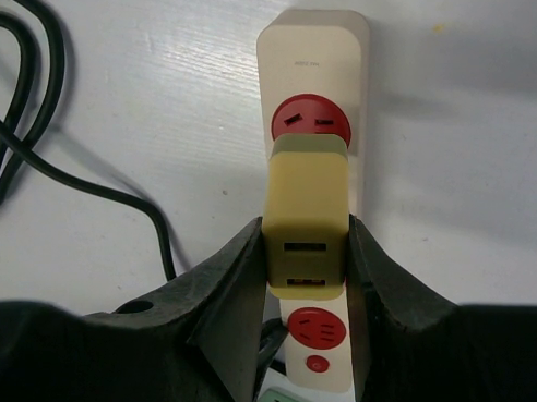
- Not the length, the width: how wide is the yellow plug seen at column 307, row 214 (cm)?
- 2.5 cm
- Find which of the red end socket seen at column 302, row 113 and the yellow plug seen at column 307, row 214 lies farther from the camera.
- The red end socket
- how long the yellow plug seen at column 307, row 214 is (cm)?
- 5.6 cm
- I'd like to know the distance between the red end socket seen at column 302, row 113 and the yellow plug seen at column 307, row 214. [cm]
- 7.1 cm
